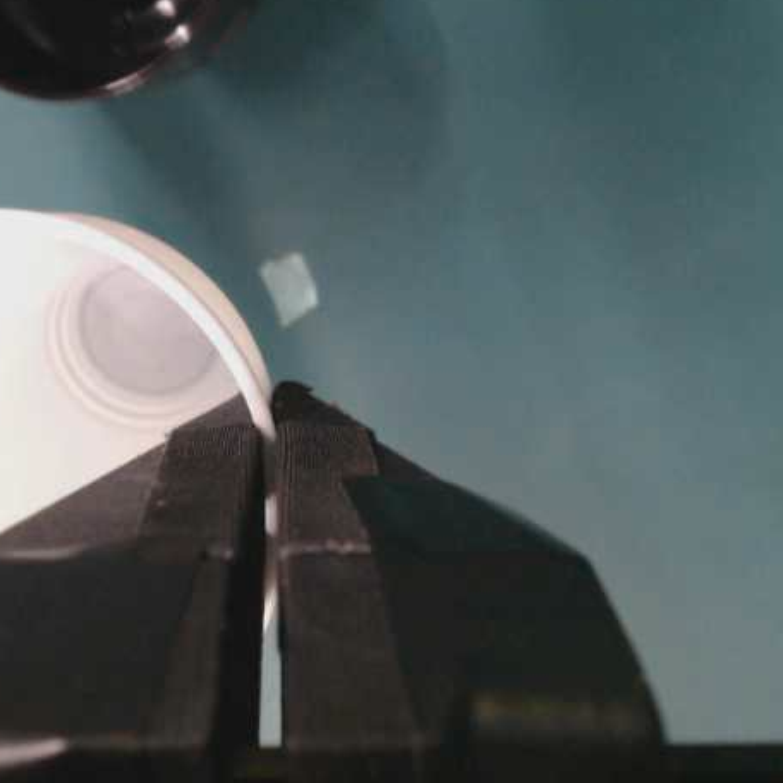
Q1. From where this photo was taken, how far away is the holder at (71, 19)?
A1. ~26.6 centimetres.

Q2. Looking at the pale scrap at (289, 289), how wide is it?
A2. ~1.3 centimetres.

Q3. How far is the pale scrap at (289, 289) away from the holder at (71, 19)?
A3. ~8.8 centimetres.

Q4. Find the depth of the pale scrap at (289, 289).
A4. ~29.6 centimetres.

